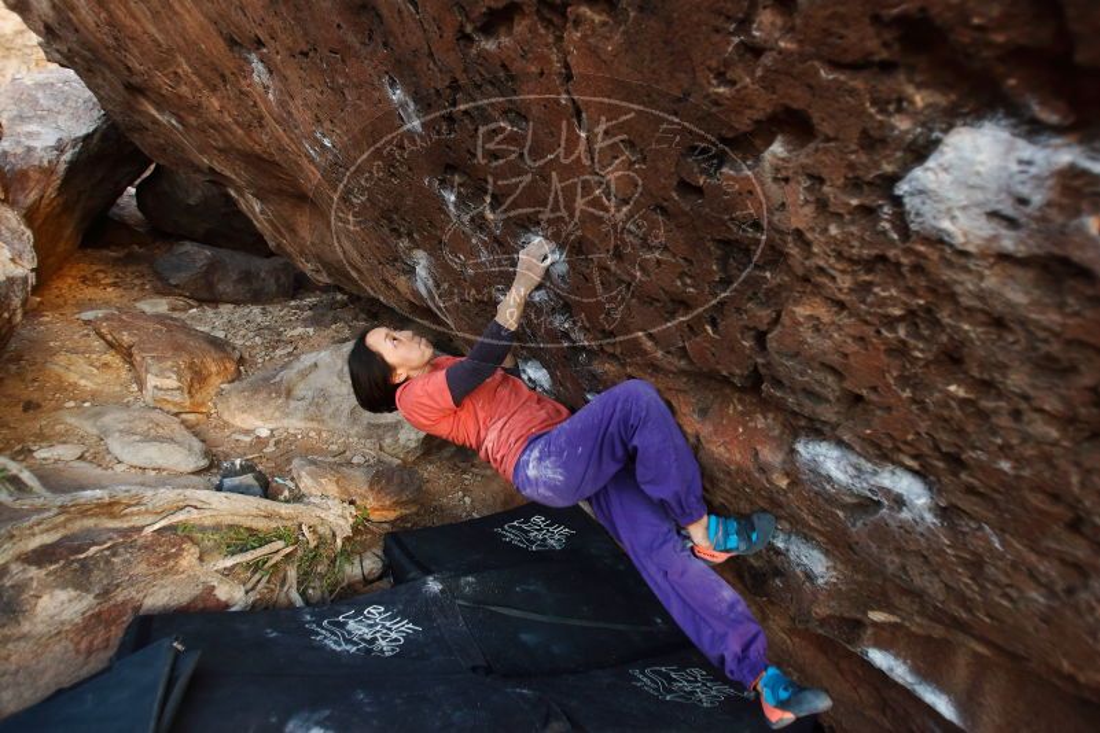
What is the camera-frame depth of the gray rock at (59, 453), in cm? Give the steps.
Edge pixels: (33, 452), (85, 452)
True size across the view ≈ 23.6 cm
Size in pixels = 85 - 33 = 52 px
Focal length ≈ 700 px
Distance = focal length · true size / size in pixels = 700 · 23.6 / 52 = 317.7 cm
